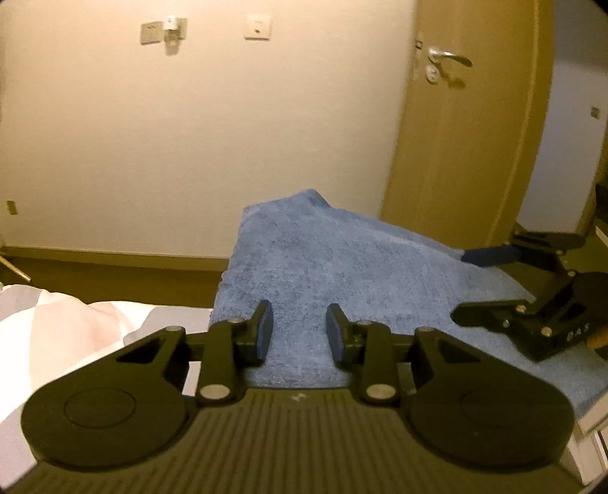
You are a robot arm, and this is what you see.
the tan wooden door at pixel (467,133) or the cream wall at pixel (189,133) nearer to camera The tan wooden door is in front.
What's the depth to the point at (222,176)? Depth: 107.6 cm.
So is the point at (134,249) further from the camera than 80 cm, would you say? (Y/N) Y
The point at (95,344) — depth? About 22.1 cm.
Camera-to-point at (487,233) range? The depth is 110.6 cm.
Camera-to-point at (70,237) range? The camera is 108.9 cm from the point at (70,237).
is the camera less than 50 cm away from the point at (257,164)
(Y/N) N
Report the point-to-point distance between the tan wooden door at pixel (467,133) and the cream wall at pixel (189,133). approx 101.9 cm
